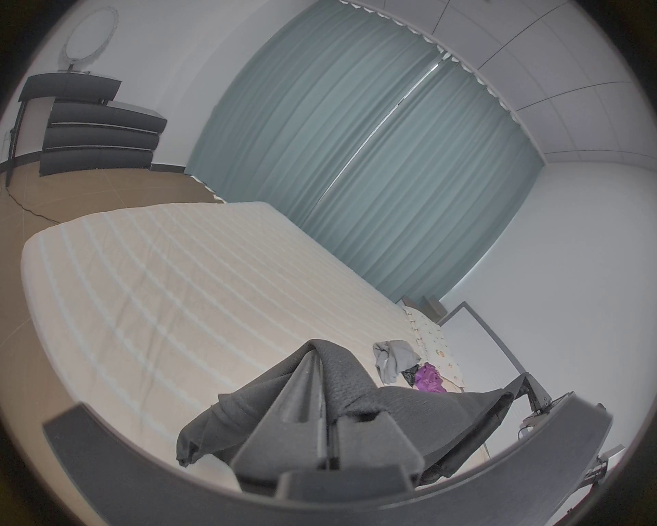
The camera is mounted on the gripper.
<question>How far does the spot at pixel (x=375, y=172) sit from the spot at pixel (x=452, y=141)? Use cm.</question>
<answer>83.8 cm.</answer>
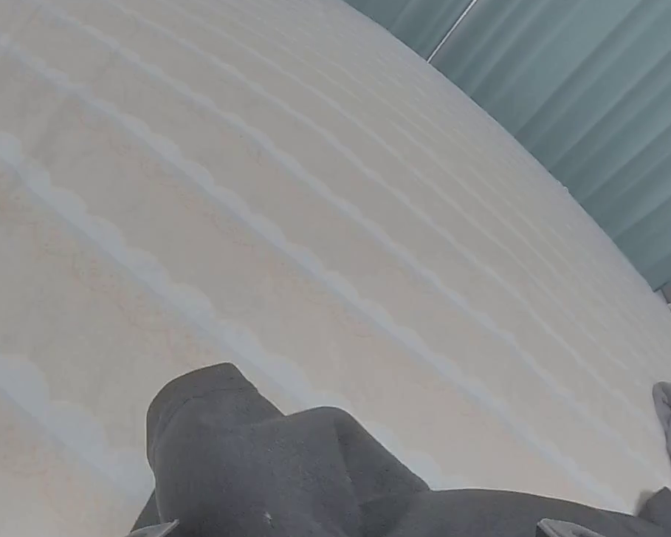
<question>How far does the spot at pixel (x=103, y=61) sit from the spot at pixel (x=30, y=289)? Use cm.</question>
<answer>22.5 cm.</answer>
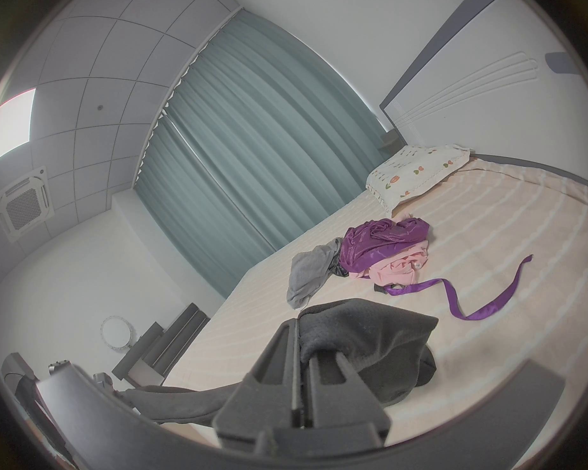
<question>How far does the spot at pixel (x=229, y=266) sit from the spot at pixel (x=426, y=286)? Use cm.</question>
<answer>242.9 cm.</answer>
